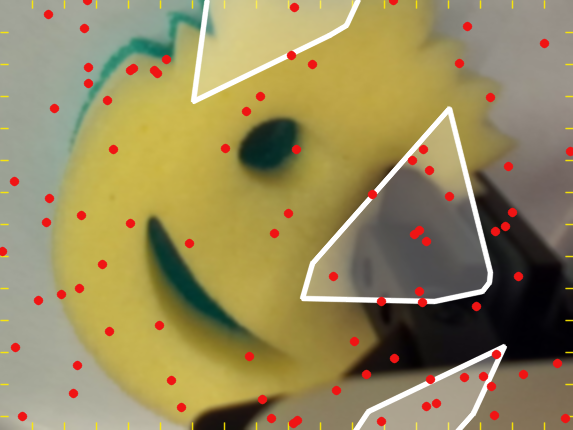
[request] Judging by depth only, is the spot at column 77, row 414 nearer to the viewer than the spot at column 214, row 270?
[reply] no
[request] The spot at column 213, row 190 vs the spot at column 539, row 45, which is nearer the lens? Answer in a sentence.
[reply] Of the spot at column 213, row 190 and the spot at column 539, row 45, nearest the camera position is the spot at column 213, row 190.
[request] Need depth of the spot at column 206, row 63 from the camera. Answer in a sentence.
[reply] The spot at column 206, row 63 lies at roughly 13.4 centimetres from the camera.
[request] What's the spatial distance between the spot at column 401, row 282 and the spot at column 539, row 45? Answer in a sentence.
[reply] The spot at column 539, row 45 lies at a distance from the spot at column 401, row 282 of about 9.8 centimetres.
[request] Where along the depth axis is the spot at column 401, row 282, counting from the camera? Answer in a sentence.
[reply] Relative to the camera, the spot at column 401, row 282 sits at a depth of 13.2 centimetres.
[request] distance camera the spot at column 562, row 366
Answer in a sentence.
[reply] From the viewpoint of this photo, the spot at column 562, row 366 is 8.7 centimetres away.
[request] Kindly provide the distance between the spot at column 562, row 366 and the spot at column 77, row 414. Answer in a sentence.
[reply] A straight line from the spot at column 562, row 366 to the spot at column 77, row 414 would be 16.4 centimetres long.
